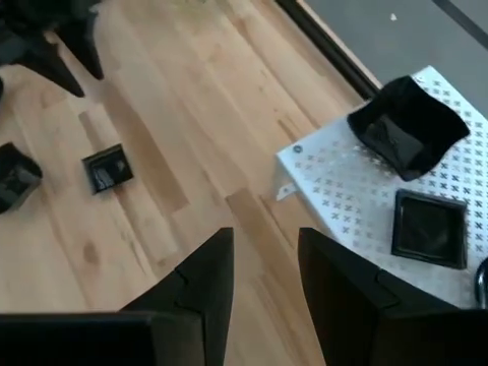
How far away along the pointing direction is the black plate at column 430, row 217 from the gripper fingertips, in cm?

18.1 cm

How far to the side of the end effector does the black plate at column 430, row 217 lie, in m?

0.168 m right

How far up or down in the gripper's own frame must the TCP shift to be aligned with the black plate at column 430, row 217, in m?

0.083 m down

